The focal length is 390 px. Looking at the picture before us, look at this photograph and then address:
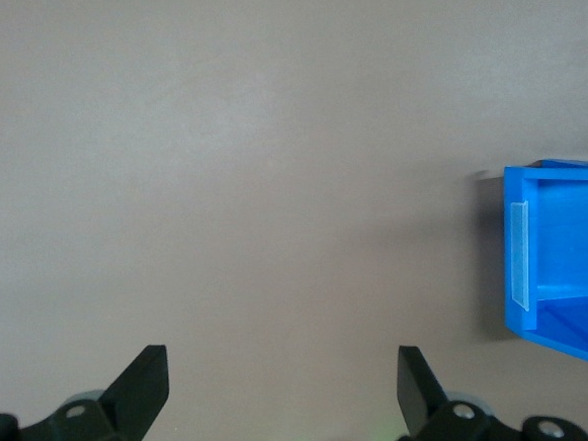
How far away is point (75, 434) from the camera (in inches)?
3.85

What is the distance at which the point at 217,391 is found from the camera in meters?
0.655

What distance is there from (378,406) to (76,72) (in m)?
0.696

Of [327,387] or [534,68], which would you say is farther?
[327,387]

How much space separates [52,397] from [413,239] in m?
0.659

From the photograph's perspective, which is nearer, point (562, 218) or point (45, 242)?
point (562, 218)

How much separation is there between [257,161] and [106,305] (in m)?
0.343

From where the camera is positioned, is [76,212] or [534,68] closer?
[534,68]

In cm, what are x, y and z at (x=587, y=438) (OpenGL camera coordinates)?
(7.1, -5.3, -9.2)

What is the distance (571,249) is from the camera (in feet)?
1.849

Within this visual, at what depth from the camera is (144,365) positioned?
13.5 cm

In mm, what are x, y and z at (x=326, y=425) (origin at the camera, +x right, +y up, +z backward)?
(55, -345, -653)

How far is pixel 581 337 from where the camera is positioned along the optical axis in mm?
488

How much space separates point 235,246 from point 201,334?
0.524ft

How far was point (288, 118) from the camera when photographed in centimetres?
56.8

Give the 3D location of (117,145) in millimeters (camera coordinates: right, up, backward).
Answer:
(-264, 113, -594)

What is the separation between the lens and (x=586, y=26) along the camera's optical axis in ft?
1.725

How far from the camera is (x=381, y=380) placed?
2.062 ft

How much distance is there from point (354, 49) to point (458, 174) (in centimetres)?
23.2

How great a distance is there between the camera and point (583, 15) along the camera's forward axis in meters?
0.524

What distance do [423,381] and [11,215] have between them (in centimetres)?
69.8
